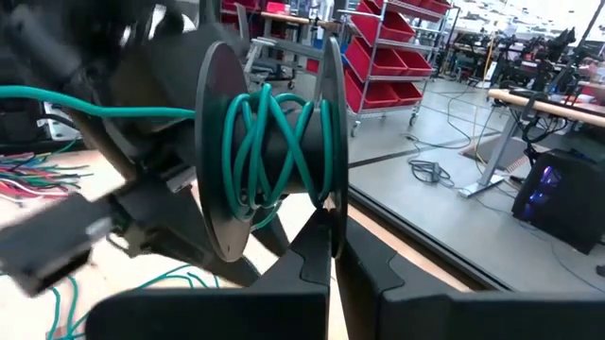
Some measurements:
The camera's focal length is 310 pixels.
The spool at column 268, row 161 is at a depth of 0.4 ft.
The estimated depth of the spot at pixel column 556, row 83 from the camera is 6.5 ft.
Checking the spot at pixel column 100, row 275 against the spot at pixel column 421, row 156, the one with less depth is the spot at pixel column 100, row 275.
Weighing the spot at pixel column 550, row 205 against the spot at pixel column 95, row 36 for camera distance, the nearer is the spot at pixel column 95, row 36.
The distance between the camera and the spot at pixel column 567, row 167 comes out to 6.1 ft.
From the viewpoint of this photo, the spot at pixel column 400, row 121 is 12.7 ft away.
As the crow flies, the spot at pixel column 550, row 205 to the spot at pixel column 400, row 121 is 7.0 ft.
